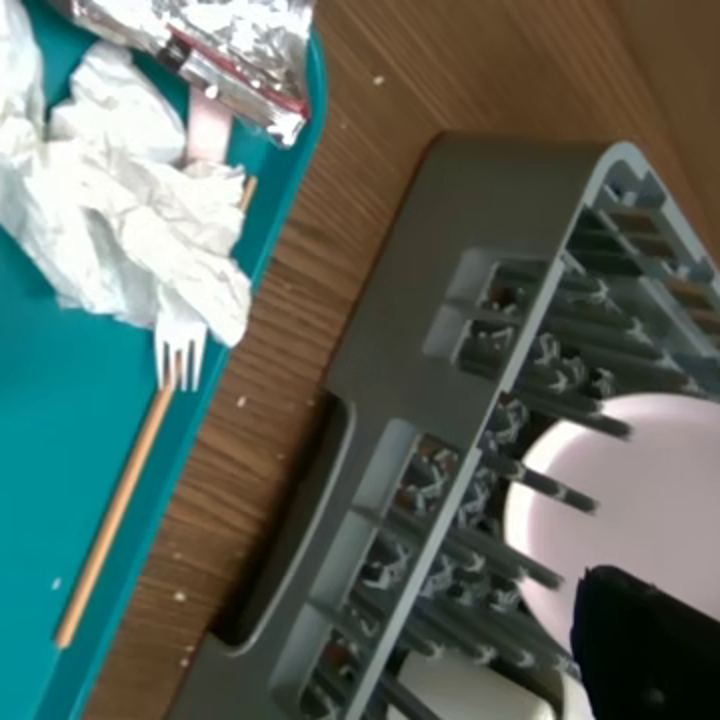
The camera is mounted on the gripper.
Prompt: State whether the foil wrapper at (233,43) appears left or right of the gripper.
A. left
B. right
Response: A.

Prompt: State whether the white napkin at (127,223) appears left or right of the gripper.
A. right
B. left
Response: B.

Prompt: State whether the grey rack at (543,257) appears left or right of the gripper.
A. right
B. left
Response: A.

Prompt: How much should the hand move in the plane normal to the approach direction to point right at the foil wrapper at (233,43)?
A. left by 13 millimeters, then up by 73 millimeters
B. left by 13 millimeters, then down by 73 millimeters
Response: A.

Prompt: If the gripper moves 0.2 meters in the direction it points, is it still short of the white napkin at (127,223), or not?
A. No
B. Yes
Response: A.

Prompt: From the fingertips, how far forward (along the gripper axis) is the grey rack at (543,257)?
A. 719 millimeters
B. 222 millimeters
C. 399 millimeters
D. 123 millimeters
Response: B.

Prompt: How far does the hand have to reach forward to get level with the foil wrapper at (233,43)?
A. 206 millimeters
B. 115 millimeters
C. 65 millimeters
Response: A.

